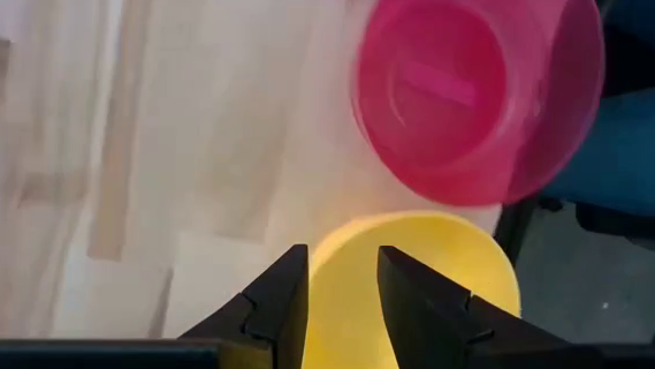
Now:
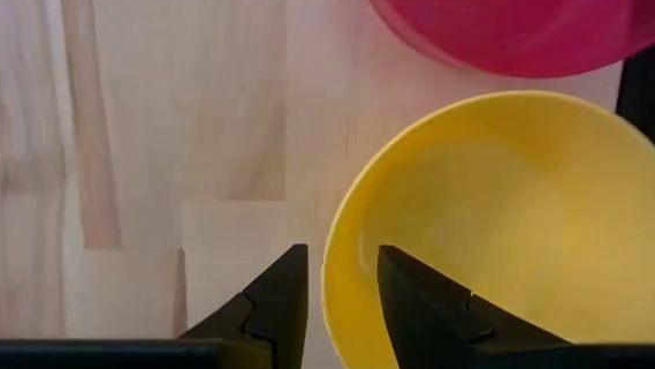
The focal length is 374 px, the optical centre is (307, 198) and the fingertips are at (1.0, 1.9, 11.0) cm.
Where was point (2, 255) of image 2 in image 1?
[8, 251]
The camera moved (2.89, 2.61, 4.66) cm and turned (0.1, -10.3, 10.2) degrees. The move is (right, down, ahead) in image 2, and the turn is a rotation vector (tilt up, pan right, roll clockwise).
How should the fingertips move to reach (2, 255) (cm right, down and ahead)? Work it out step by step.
Match in image 1: (8, 251)
Lens distortion: small
Without the rotation = (8, 251) rotated by (-0.1, 10.3, -10.2) degrees = (117, 287)
Parallax in x = 117 - 2 = 115 px
Pixels from centre = 117 - 307 = -190 px
Depth = (focal length × move right - pixels from centre × move ahead) / parallax = (374 × 2.89 - (-190) × 4.66) / 115 = (1080.86 - (-885.4)) / 115 = 1966.26 / 115 = 17.1 cm
Right of the camera = (x - centre x) × depth / focal length = (2 - 307) × 17.1 / 374 = -13.9 cm
Down from the camera = (y - centre y) × depth / focal length = (255 - 198) × 17.1 / 374 = 2.6 cm
From the fingertips = (right, down, depth) - fingertips = (-13.9, 2.6, 17.1) - (1.0, 1.9, 11.0) = (-14.9, 0.7, 6.1) cm
Between the fingers? no
